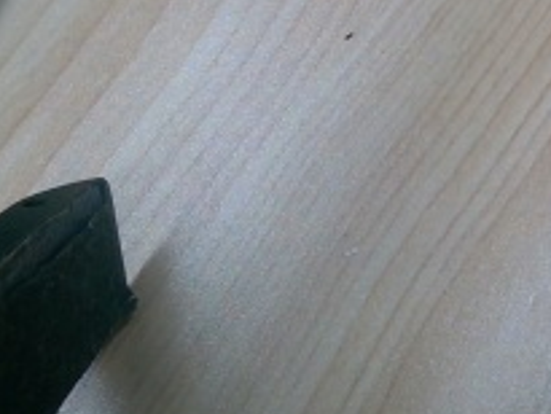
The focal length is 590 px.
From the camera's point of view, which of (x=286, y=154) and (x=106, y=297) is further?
(x=286, y=154)

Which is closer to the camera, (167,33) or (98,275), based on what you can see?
(98,275)

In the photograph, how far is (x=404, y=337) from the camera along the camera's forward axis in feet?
0.298

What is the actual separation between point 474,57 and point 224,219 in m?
0.057

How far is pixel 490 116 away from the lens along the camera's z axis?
10.4cm

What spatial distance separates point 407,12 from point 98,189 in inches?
2.76

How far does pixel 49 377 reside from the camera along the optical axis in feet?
0.235

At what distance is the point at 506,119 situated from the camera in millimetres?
103

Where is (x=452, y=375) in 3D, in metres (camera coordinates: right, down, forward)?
(0.028, 0.026, 0.088)

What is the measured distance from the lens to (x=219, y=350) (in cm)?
9.5

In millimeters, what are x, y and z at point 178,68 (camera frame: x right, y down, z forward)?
(-18, -27, 117)

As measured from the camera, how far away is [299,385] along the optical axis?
0.091 m

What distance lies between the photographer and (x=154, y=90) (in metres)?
0.116

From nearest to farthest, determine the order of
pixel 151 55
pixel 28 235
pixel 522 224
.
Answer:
pixel 28 235 → pixel 522 224 → pixel 151 55

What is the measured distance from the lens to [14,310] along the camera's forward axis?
6.6cm

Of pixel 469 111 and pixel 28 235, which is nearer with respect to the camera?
pixel 28 235

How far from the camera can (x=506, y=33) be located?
111 mm

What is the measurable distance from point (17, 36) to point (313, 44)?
0.192 ft

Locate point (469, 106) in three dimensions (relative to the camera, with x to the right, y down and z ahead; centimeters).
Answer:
(3.6, -1.9, 10.5)

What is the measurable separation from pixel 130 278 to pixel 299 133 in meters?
0.038

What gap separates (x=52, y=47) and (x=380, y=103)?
0.214 ft

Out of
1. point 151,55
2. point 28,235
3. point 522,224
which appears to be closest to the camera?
point 28,235

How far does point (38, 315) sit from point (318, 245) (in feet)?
0.146
